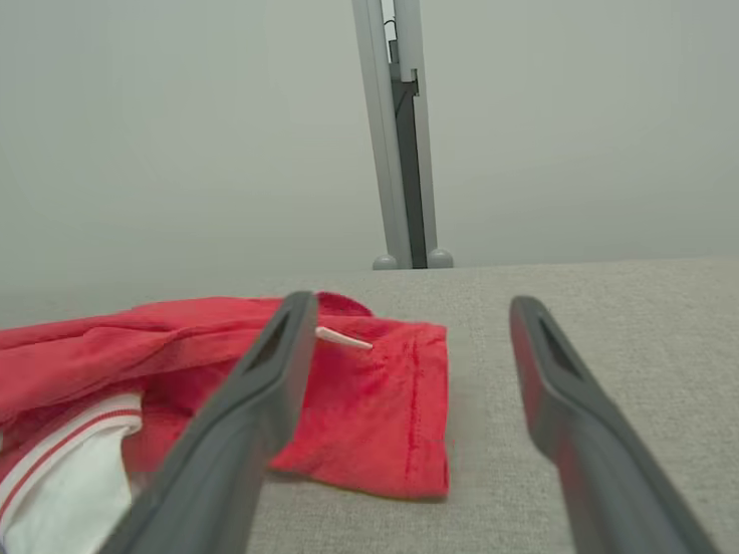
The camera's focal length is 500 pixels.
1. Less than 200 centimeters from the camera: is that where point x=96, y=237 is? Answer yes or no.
Yes
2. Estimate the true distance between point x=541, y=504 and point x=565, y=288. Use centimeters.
21.1 centimeters
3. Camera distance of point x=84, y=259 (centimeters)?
90.9 centimeters
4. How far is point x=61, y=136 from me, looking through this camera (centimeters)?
81.9 centimeters
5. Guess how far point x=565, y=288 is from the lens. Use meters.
0.366 meters
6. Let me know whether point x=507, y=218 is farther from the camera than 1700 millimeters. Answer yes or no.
No
